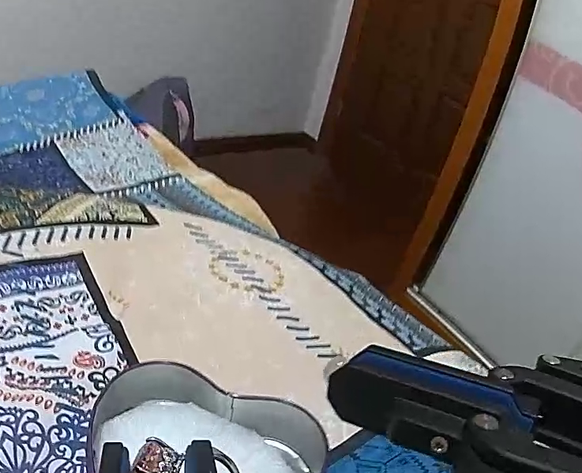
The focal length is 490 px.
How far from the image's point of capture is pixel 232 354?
267 millimetres

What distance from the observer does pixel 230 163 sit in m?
2.021

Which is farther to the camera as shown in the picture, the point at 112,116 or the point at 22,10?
the point at 22,10

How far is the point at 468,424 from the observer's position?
0.105 m

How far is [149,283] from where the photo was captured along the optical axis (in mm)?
301

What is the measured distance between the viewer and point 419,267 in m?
1.316

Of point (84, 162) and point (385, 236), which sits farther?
point (385, 236)

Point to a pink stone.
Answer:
(155,462)

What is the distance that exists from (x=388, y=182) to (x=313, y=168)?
0.371 metres

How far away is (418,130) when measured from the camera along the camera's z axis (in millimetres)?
1883

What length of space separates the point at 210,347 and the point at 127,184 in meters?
0.372

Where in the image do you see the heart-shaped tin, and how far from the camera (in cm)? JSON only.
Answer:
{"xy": [277, 411], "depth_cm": 20.3}

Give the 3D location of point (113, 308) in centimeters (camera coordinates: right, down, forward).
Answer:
(-10.5, 4.2, 27.3)

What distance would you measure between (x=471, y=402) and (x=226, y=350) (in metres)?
0.177

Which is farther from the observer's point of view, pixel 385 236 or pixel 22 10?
pixel 385 236

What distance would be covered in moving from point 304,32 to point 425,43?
526 millimetres

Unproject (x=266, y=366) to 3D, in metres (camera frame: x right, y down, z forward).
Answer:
(-0.013, 0.072, 0.266)

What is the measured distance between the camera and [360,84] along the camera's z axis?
2065 mm

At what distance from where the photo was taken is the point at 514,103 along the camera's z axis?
3.527 feet
